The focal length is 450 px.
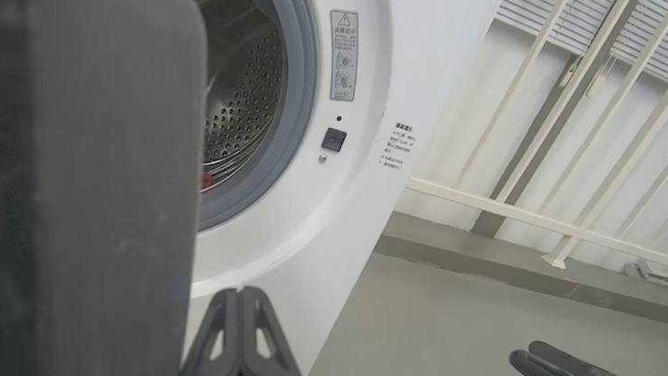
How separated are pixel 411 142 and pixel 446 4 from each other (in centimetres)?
12.7

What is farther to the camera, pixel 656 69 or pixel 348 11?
pixel 656 69

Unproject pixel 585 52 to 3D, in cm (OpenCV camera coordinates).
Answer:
(67.2, -36.5, 140.6)

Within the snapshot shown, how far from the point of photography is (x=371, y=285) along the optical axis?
3.866ft

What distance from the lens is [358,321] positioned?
1014 millimetres

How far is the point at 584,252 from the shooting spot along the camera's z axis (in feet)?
5.710

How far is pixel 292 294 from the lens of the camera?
1.740ft

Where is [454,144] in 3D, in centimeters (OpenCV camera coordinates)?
(37.0, -13.1, 155.6)

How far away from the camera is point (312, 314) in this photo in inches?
21.76

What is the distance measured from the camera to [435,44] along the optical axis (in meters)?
0.448

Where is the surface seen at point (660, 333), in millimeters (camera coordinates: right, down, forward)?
(1043, 477, 1623)

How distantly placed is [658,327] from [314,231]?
1.639 meters

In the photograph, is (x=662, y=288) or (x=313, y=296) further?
(x=662, y=288)

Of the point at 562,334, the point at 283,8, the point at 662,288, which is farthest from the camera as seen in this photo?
the point at 662,288

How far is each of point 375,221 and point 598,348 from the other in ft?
3.740

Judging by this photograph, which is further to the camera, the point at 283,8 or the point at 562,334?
the point at 562,334

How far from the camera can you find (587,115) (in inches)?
59.86

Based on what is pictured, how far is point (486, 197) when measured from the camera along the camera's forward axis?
1.580m

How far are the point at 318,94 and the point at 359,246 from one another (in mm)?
181

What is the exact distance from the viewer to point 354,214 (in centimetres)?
50.5

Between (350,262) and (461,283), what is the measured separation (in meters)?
0.949

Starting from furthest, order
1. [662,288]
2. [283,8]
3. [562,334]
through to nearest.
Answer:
[662,288], [562,334], [283,8]

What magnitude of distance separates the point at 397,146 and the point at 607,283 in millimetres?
1490
